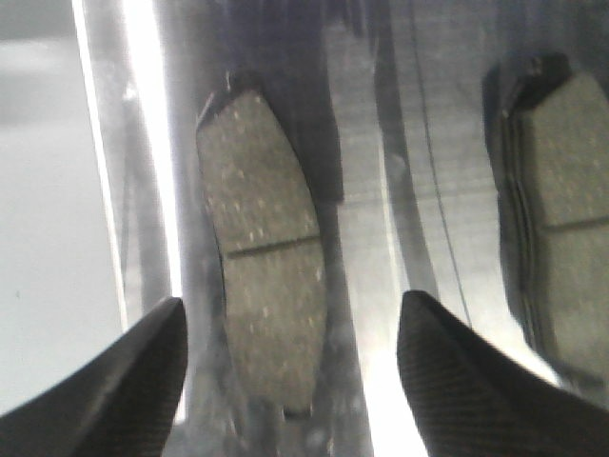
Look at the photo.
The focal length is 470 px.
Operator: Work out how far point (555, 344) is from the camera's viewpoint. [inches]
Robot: Depth: 6.6 inches.
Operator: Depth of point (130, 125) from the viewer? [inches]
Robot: About 6.5 inches from the camera.
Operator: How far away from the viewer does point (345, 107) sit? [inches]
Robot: Estimated at 6.6 inches.
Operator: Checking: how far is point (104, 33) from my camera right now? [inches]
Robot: 6.4 inches or so.
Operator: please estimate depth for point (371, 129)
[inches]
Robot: Its depth is about 6.6 inches.
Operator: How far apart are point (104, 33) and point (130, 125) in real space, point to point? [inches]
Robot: It comes to 1.3 inches.
